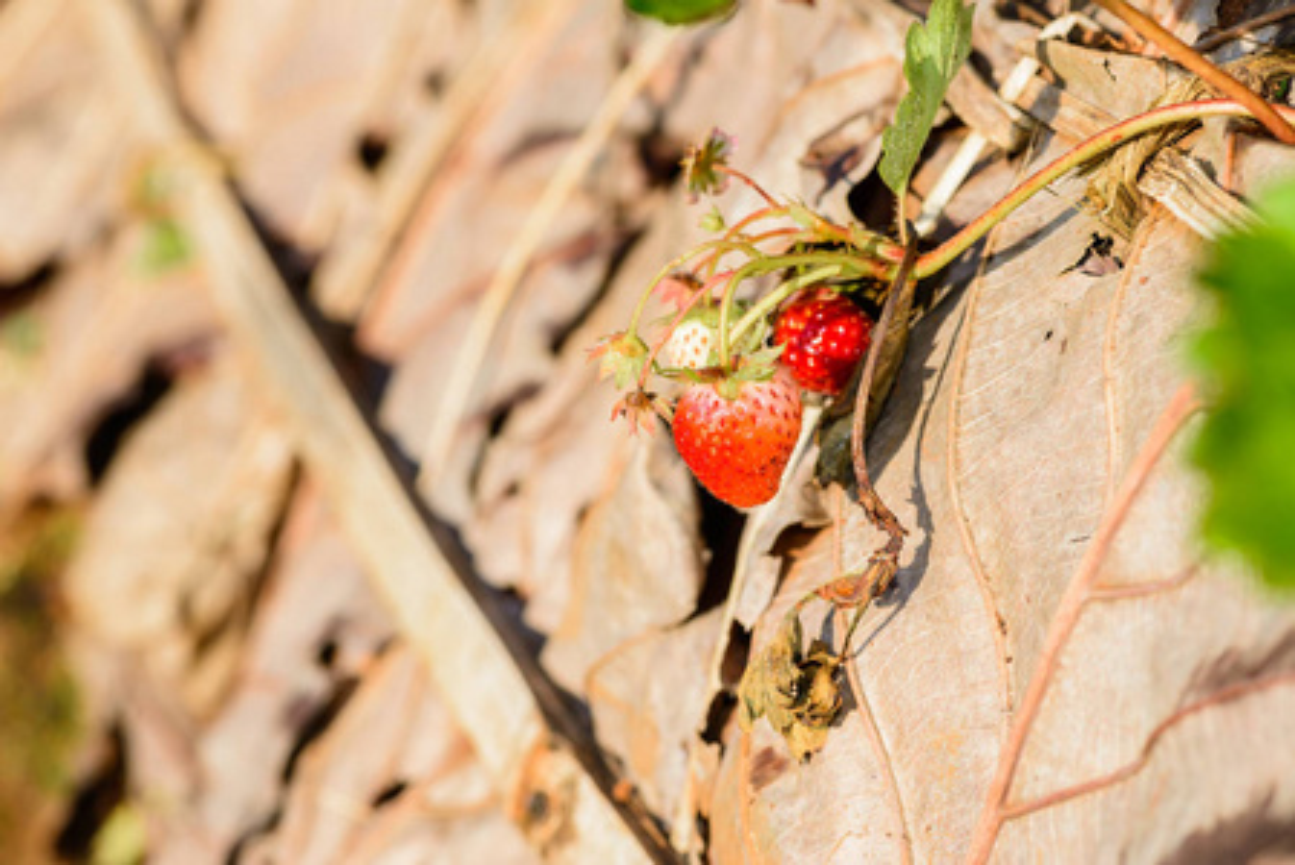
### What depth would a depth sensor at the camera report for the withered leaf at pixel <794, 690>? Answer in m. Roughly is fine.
Relative to the camera, the withered leaf at pixel <794, 690> sits at a depth of 0.30 meters.

